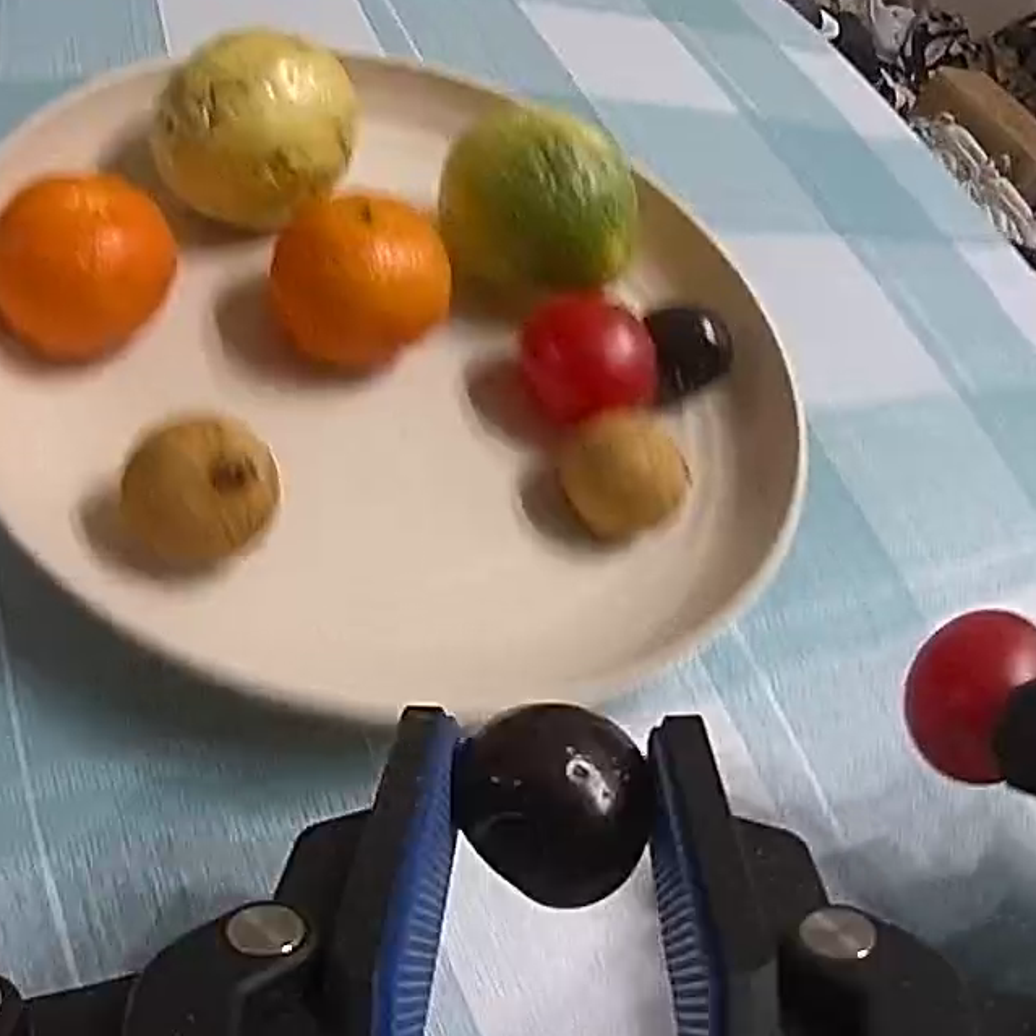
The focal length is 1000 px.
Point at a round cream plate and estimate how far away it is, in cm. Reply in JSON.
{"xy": [420, 560], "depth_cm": 20.0}
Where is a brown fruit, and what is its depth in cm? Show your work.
Location: (195, 487)
Edges: (180, 421), (215, 561)
Span in the image = √((215 - 180)² + (561 - 421)²) = 144 px
Real span ≈ 2.5 cm
Depth = focal length · real span / span in the image = 1000 · 2.5 / 144 = 17.4 cm
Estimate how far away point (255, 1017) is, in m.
0.071
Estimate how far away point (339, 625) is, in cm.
18.3
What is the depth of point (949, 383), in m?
0.322
